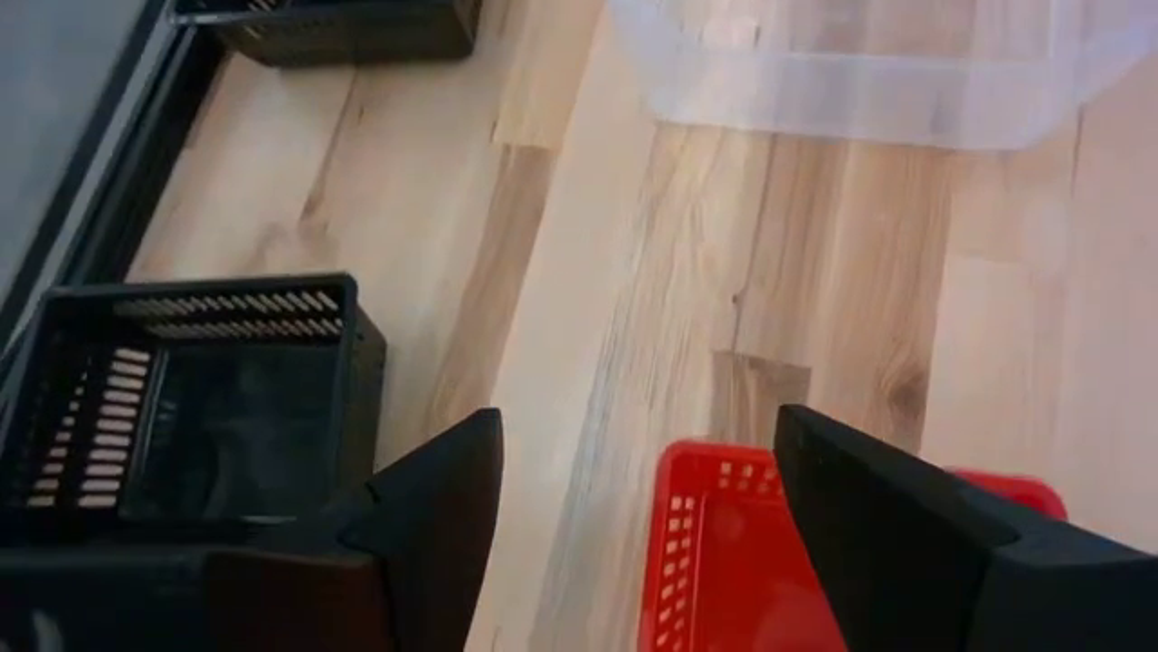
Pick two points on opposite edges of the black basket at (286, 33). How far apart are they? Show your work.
Actual size ~ 13.0 cm
Opposite edges: (218, 33), (474, 33)
Size in pixels = 474 - 218 = 256 px
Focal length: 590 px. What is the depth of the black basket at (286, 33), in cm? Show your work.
Depth = focal length * actual size / size in pixels = 590 * 13.0 / 256 = 30.0 cm
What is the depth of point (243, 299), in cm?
25.0
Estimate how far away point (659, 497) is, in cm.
18.2
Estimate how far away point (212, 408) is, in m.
0.284
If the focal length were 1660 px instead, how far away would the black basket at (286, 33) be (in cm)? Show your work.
Depth = focal length * actual size / size in pixels = 1660 * 13.0 / 256 = 84.3 cm
